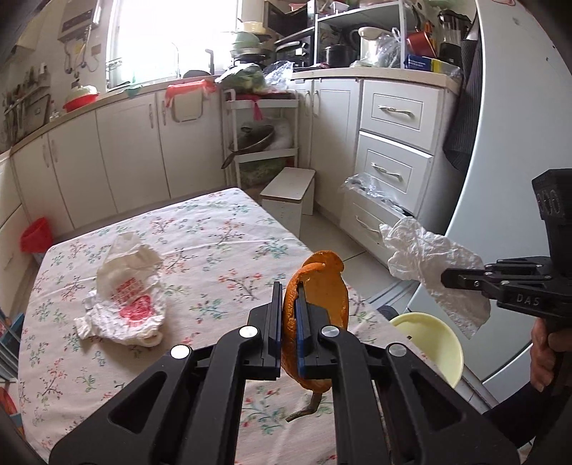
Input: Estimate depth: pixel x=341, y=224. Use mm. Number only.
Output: 980
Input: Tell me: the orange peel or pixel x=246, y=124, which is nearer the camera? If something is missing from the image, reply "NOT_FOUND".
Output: orange peel
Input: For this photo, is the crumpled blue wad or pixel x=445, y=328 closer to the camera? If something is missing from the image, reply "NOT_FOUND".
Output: NOT_FOUND
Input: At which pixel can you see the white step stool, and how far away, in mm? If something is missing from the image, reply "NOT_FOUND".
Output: x=290, y=197, 845 mm
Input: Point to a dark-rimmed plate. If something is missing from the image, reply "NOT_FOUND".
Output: NOT_FOUND
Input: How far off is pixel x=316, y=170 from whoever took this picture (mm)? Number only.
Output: 1112
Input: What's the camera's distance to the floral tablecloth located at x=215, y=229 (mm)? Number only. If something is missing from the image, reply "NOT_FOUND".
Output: 352
